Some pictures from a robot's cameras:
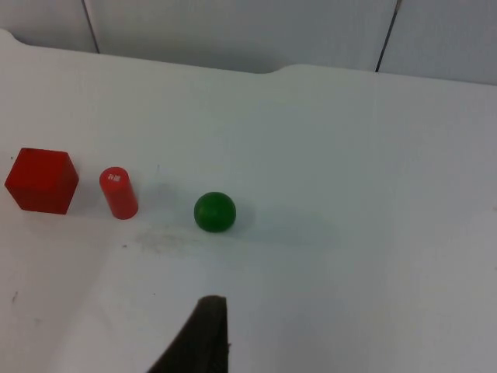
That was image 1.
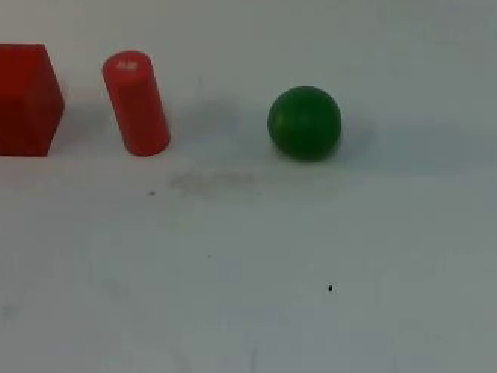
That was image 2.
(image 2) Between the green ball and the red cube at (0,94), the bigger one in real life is the red cube.
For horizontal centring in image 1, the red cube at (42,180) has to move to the right.
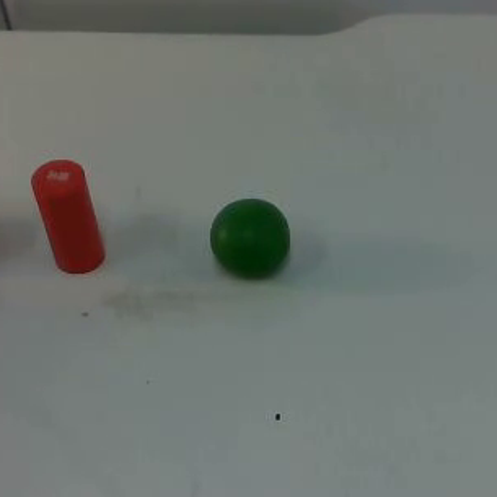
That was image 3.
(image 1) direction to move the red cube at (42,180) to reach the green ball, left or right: right
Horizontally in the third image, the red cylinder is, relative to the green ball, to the left.
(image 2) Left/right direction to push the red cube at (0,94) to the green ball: right.
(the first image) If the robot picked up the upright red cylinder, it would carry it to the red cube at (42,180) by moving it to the left in the frame.
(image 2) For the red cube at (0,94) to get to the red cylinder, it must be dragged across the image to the right.
